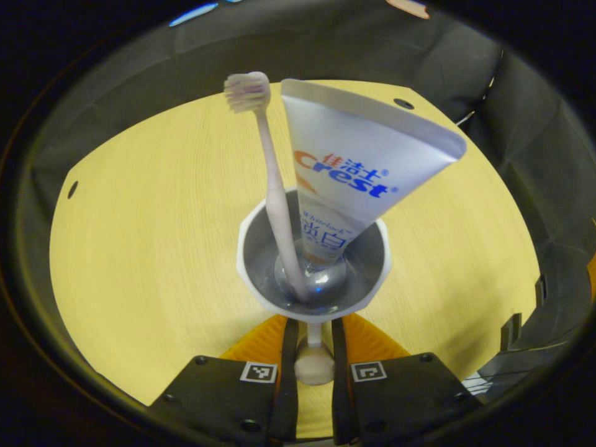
**Question:** Compute the norm of the vector from the spot at (432, 340) to the spot at (233, 216). (Unit: mm)
**Answer:** Estimated: 308 mm.

**Question:** Compute the depth of the spot at (192, 137) in camera coordinates. (Unit: mm)
**Answer:** Maybe 295 mm.

**Question:** distance camera the spot at (442, 191)
(Unit: mm)
**Answer:** Somewhere near 255 mm.

**Question:** depth of the spot at (291, 242)
(Unit: mm)
**Answer:** Its depth is about 114 mm.

**Question:** Which sits in front relative to the camera, the spot at (319, 282) or the spot at (396, 359)?
**Answer:** That would be the spot at (396, 359).

**Question:** Depth to the spot at (233, 216), please. (Unit: mm)
**Answer:** Depth: 230 mm.

